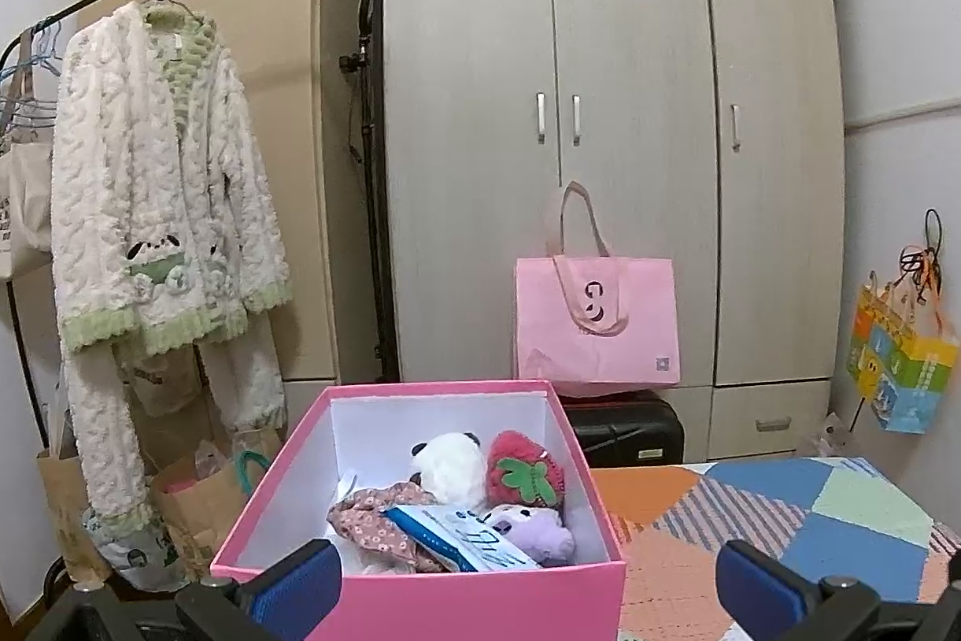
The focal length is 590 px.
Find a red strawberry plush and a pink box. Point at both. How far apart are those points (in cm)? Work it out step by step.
Red strawberry plush: at (522, 466), depth: about 43.1 cm
Pink box: at (430, 631), depth: about 26.2 cm
Gap across the image: about 7.7 cm
Depth gap = 43.1 - 26.2 = 16.9 cm
Total distance = sqrt(gap across the image^2 + depth gap^2) = sqrt(7.7^2 + 16.9^2) = 18.6 cm
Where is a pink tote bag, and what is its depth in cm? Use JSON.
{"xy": [595, 328], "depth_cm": 110.4}
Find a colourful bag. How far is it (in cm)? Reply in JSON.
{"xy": [902, 364], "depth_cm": 89.2}
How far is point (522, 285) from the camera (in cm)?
111.4
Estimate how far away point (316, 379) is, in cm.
132.5
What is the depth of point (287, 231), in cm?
119.7
